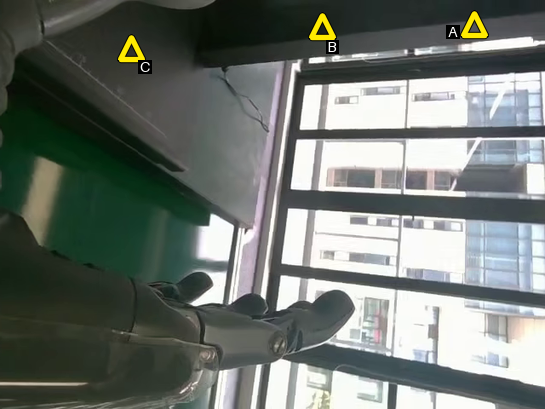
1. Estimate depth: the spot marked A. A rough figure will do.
Close to 348 mm.
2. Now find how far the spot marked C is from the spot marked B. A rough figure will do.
Best guess: 196 mm.
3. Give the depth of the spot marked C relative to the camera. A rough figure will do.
Maybe 340 mm.
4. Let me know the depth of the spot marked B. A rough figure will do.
Somewhere near 390 mm.
